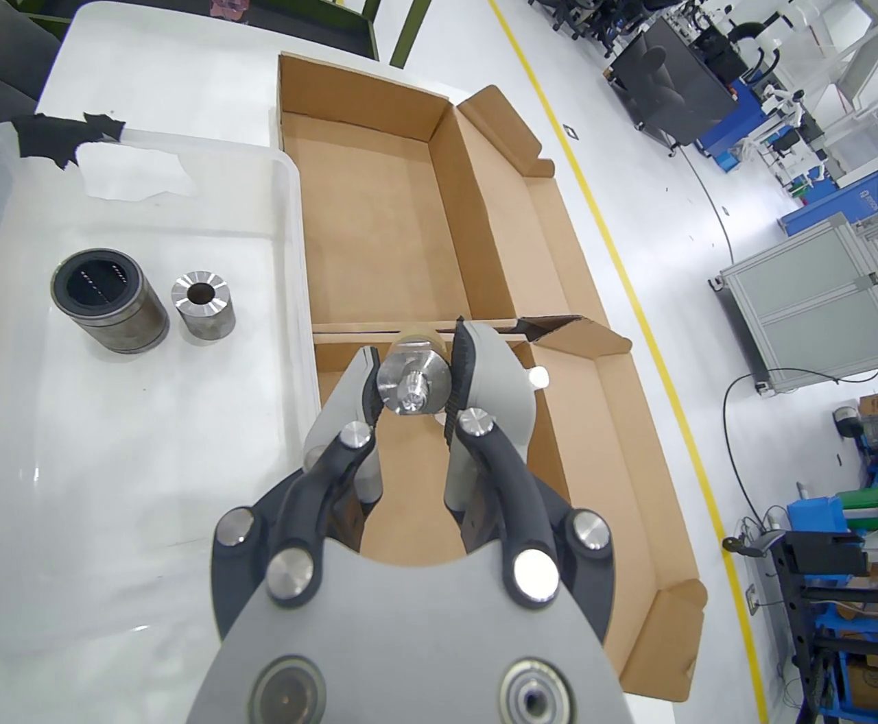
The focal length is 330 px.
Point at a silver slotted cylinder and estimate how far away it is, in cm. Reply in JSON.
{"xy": [199, 295], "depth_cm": 25.0}
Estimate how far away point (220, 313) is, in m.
0.25
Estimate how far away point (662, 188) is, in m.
2.71
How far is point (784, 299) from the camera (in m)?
2.10
